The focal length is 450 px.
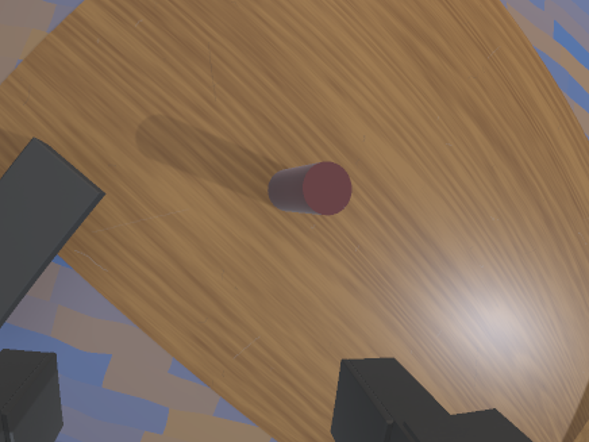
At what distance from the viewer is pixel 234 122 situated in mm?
238

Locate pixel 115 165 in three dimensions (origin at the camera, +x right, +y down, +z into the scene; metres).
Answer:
(-0.093, -0.030, 0.219)

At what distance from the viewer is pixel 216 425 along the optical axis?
0.803 feet

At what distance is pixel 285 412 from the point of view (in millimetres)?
257

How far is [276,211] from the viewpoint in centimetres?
24.8

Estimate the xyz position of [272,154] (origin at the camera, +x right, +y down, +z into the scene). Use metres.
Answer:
(-0.012, -0.036, 0.246)

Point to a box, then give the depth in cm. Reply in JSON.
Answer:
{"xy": [10, 242], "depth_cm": 17.5}

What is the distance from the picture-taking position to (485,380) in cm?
30.9

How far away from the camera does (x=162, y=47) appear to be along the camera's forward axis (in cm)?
22.4

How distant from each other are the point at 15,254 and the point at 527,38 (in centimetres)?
38.1

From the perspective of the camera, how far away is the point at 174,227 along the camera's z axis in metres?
0.23

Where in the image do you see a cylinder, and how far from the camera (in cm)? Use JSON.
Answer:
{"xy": [311, 188], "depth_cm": 19.3}

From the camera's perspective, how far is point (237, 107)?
23.8 cm
